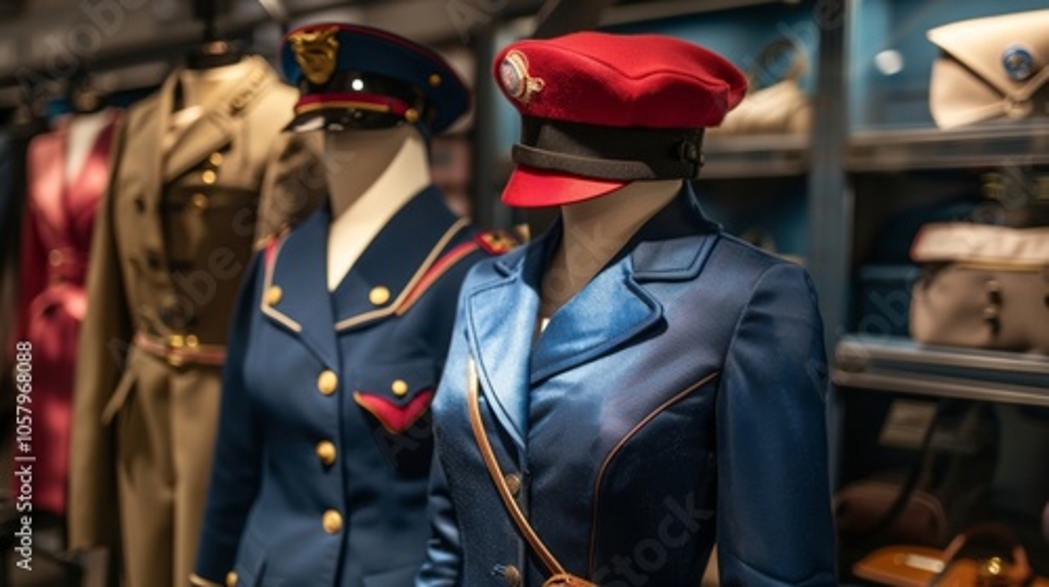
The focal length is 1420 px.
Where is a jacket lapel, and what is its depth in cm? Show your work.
Pixel: (584, 313)
Edge pixels: (479, 372), (708, 221)
Span in pixels = √((708 - 479)² + (372 - 221)²) = 274 px
Physical span ≈ 29.5 cm
Depth = focal length · physical span / span in pixels = 1420 · 29.5 / 274 = 152.9 cm
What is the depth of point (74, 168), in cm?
242.8
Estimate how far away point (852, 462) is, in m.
2.214
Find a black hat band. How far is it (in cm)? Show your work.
Pixel: (609, 149)
Edge pixels: (515, 145), (701, 156)
Span in pixels = √((701 - 515)² + (156 - 145)²) = 186 px
Physical span ≈ 19.9 cm
Depth = focal length · physical span / span in pixels = 1420 · 19.9 / 186 = 151.9 cm
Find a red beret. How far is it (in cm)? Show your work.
Pixel: (609, 112)
Edge pixels: (523, 131), (745, 80)
Span in pixels = √((745 - 523)² + (131 - 80)²) = 228 px
Physical span ≈ 24.2 cm
Depth = focal length · physical span / span in pixels = 1420 · 24.2 / 228 = 150.7 cm
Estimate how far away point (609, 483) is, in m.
1.470
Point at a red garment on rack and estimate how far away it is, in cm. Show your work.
Pixel: (57, 296)
Edge pixels: (40, 510), (70, 120)
Span in pixels = √((70 - 40)² + (510 - 120)²) = 391 px
Physical span ≈ 67.4 cm
Depth = focal length · physical span / span in pixels = 1420 · 67.4 / 391 = 244.8 cm
